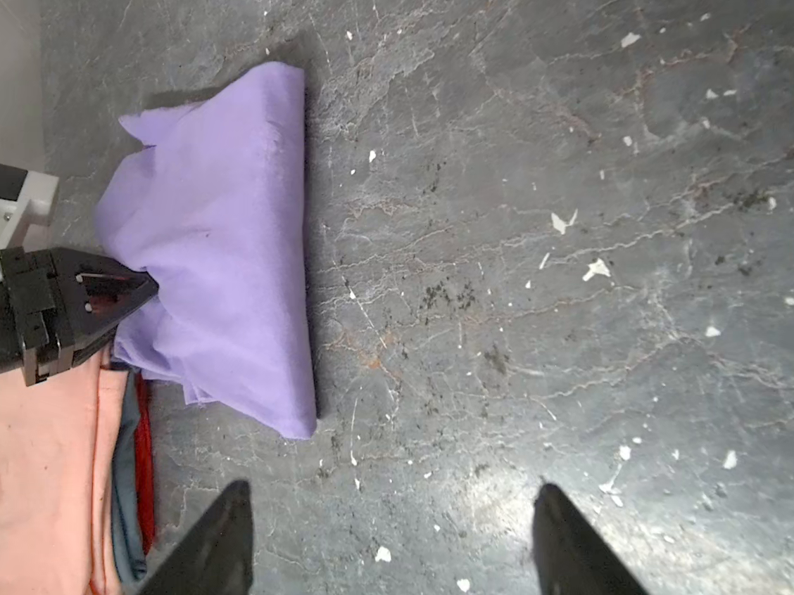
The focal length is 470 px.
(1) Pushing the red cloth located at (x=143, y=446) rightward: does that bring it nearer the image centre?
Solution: yes
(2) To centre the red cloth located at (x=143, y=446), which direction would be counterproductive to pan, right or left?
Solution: right
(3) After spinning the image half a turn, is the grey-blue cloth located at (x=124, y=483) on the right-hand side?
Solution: yes
